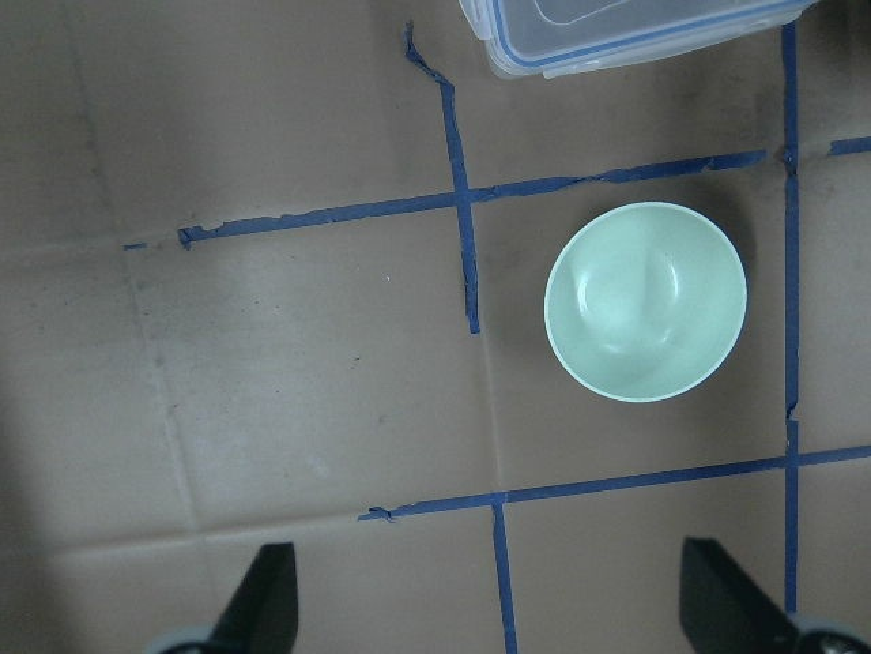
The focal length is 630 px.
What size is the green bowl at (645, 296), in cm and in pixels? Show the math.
Physical size ≈ 13.6 cm
Opposite edges: (572, 375), (718, 229)
Apparent size = sqrt((718 - 572)^2 + (375 - 229)^2) = 206 px
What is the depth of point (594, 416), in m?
0.495
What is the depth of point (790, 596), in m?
0.533
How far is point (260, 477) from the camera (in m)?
0.501
